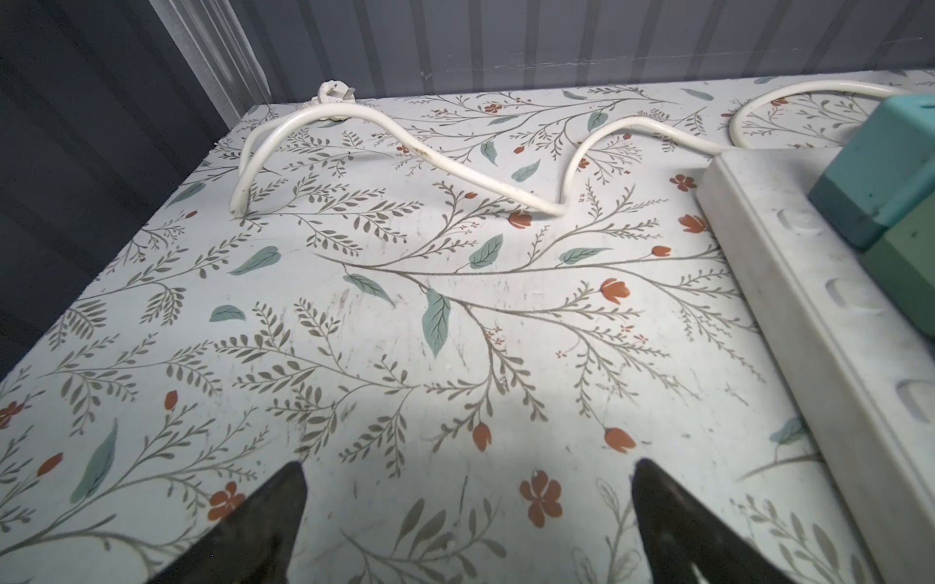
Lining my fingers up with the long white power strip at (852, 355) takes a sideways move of 0.14m right.
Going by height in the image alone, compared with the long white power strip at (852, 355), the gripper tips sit lower.
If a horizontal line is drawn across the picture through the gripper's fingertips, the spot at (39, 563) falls below it.
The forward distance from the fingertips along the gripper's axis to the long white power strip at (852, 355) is 0.03m.
